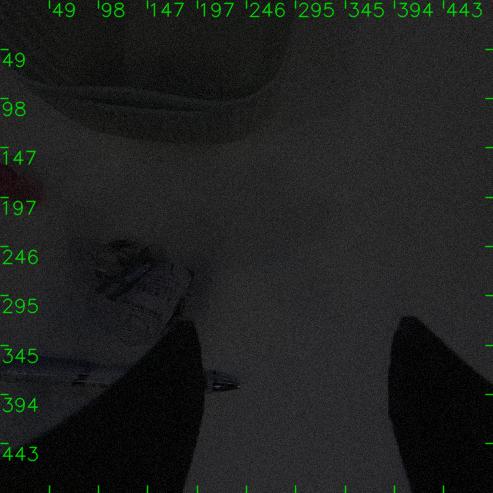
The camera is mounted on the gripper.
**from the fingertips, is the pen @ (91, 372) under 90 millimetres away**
No.

